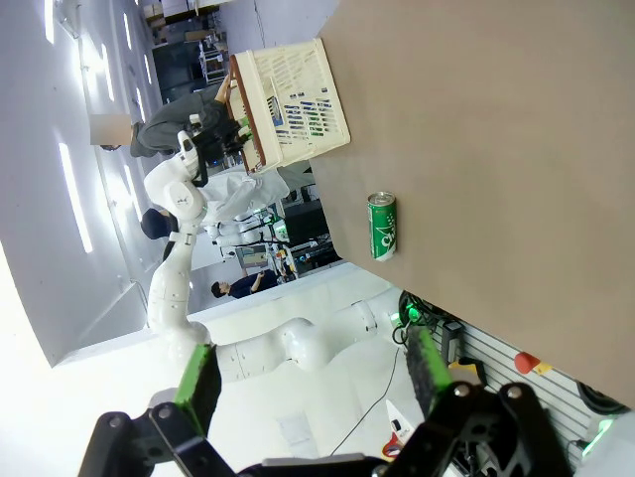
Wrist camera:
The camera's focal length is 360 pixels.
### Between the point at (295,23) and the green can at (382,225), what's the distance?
2.884 m

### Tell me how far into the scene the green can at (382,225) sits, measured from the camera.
0.667 m

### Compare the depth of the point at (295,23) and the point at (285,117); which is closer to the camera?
the point at (285,117)

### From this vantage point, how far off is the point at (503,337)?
0.454 m

